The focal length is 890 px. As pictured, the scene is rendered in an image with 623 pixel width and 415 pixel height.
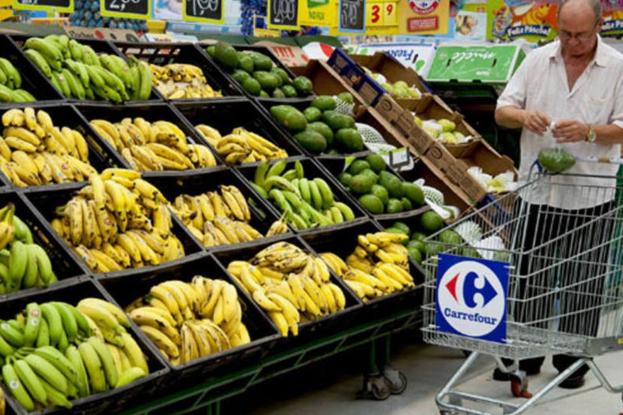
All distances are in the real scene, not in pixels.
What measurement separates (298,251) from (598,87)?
5.33 feet

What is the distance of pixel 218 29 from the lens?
13.3m

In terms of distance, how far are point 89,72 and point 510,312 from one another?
246 cm

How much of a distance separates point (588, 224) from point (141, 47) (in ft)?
9.66

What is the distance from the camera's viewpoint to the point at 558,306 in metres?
3.85

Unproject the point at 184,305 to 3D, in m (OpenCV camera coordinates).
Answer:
(-0.53, 0.41, 3.70)

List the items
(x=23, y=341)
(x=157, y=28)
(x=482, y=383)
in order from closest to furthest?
(x=23, y=341), (x=482, y=383), (x=157, y=28)

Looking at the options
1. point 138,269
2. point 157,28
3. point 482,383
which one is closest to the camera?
point 138,269

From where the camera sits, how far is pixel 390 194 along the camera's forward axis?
547cm

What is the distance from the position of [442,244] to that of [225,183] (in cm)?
154

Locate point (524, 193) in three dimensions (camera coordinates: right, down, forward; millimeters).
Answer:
(1026, -67, 4289)

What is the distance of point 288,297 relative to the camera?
4.09 m

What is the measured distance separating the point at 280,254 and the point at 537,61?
1565 mm

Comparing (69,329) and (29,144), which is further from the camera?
(29,144)

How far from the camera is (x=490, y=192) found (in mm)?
6160

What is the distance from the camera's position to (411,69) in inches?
301

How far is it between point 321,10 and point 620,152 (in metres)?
5.73

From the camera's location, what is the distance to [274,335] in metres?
3.81

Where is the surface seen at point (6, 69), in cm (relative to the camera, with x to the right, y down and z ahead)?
(-150, -68, 438)

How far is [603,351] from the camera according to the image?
382 centimetres

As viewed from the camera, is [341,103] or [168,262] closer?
[168,262]

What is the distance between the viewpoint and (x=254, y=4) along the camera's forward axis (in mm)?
9234

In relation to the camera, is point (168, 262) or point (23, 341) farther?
point (168, 262)
